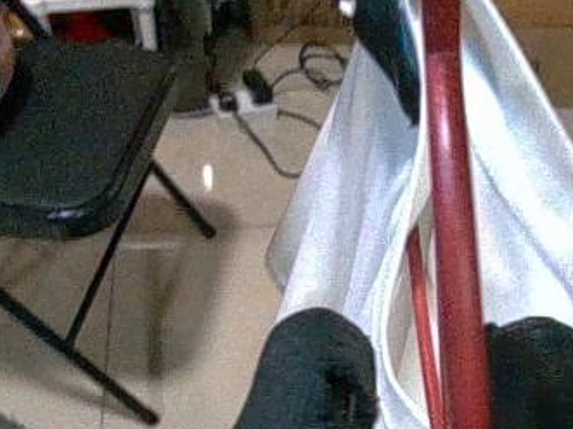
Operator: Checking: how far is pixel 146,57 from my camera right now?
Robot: around 105.3 cm
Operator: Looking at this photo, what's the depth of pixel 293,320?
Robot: around 8.4 cm
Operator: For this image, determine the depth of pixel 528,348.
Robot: around 7.7 cm
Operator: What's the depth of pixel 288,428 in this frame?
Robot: around 6.8 cm
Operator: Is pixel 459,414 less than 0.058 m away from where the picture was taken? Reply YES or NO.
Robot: NO
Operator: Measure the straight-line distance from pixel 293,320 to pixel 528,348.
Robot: around 2.8 cm
